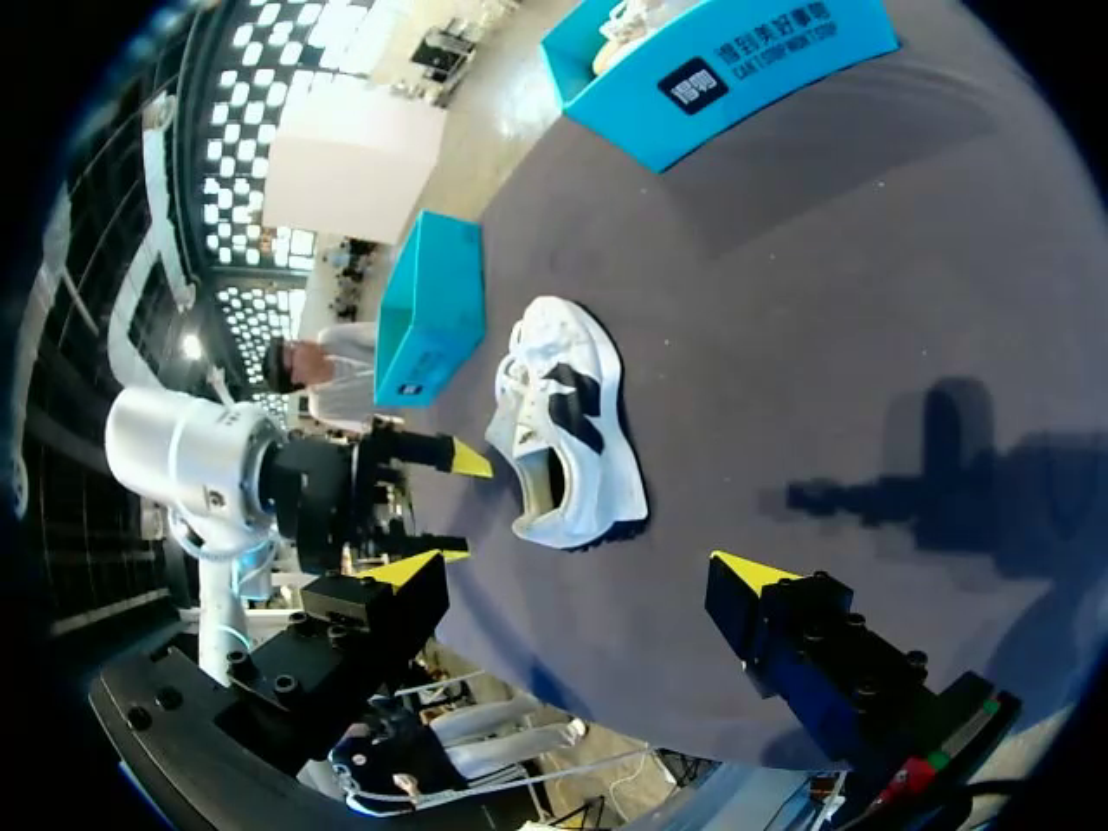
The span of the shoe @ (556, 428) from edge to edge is 14 centimeters.
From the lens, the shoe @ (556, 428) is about 32 centimeters away.
